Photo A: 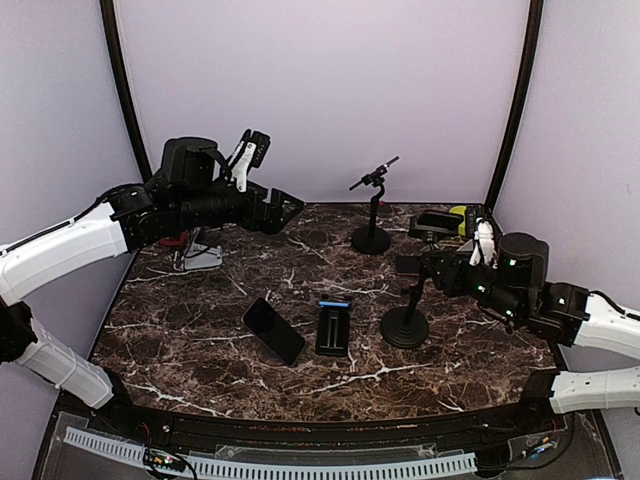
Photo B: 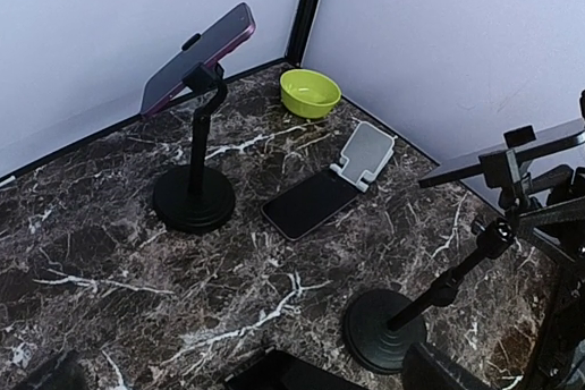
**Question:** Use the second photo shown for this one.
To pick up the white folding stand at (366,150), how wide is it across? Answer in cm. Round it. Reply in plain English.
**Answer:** Somewhere near 7 centimeters.

